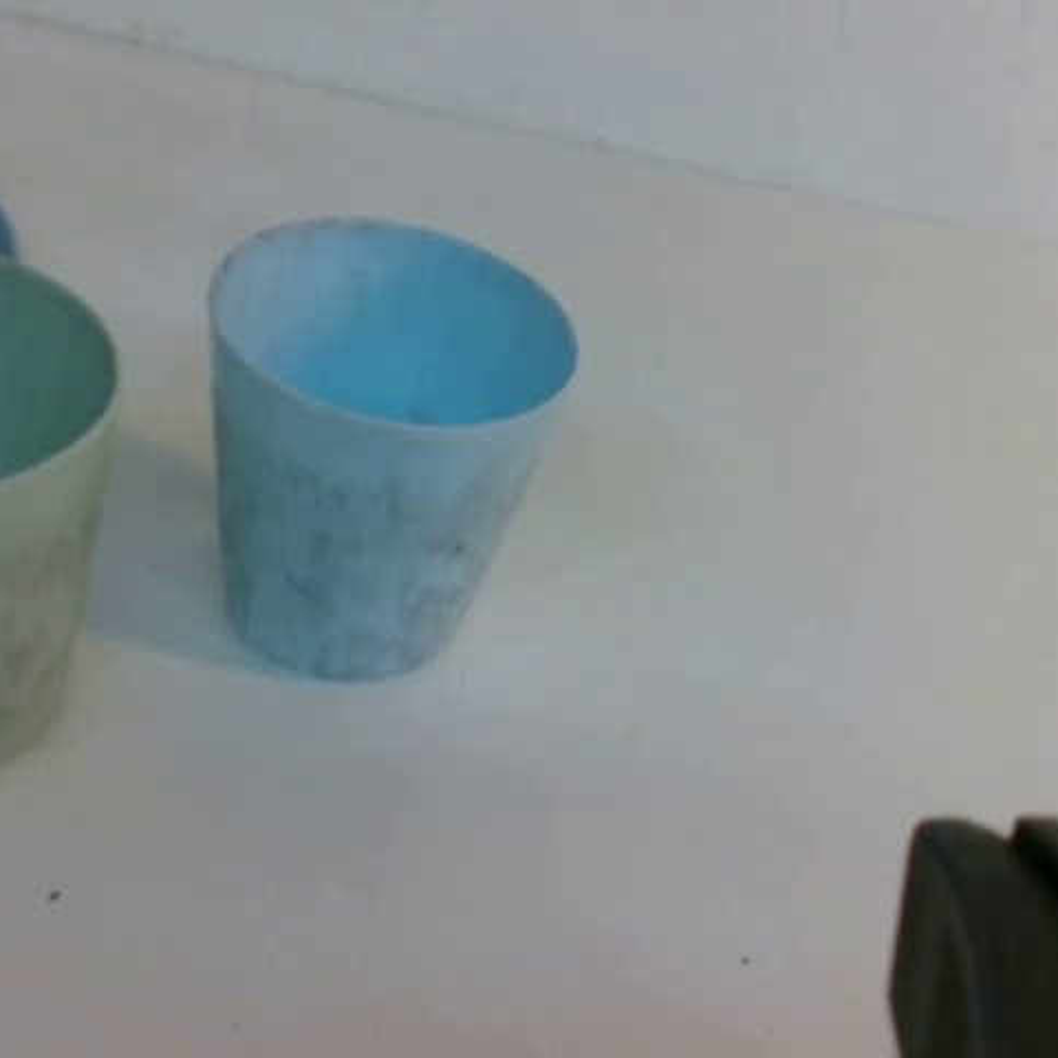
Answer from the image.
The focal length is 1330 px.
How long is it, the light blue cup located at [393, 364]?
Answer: roughly 4.2 inches
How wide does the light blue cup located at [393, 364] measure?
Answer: roughly 2.7 inches
